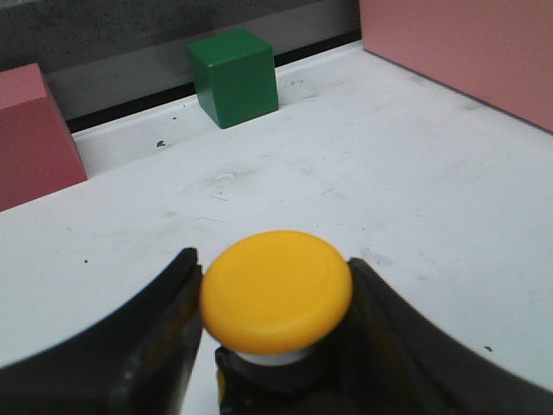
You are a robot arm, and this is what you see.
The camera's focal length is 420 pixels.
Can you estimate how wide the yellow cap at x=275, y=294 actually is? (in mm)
roughly 36 mm

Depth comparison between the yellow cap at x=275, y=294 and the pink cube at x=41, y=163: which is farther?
The pink cube is more distant.

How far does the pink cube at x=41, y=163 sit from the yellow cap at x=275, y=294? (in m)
0.217 m

